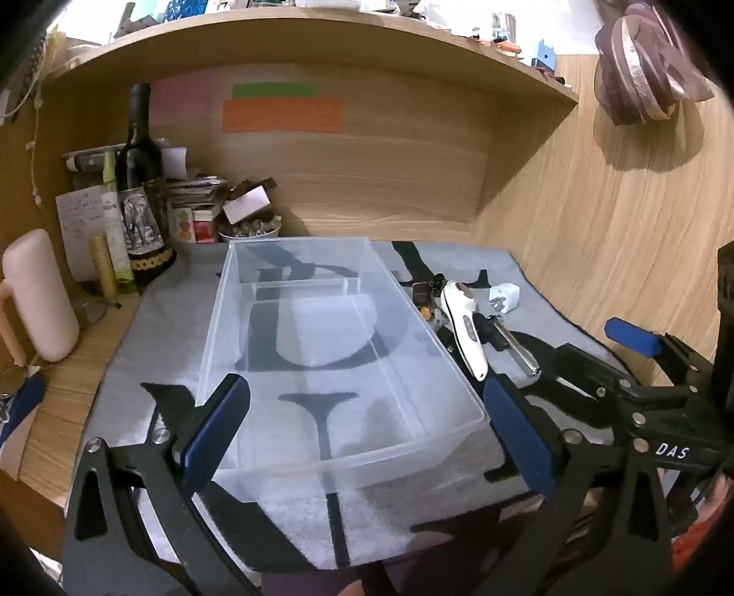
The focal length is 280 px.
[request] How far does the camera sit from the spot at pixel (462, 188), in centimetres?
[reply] roughly 53.7 cm
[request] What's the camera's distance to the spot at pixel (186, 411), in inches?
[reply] roughly 7.1 in
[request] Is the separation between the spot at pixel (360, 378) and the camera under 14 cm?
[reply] no
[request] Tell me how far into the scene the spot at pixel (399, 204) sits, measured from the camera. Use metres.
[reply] roughly 0.531 m
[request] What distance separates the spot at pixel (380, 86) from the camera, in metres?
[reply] roughly 0.392 m
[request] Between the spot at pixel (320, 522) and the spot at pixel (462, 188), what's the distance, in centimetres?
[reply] roughly 59.3 cm
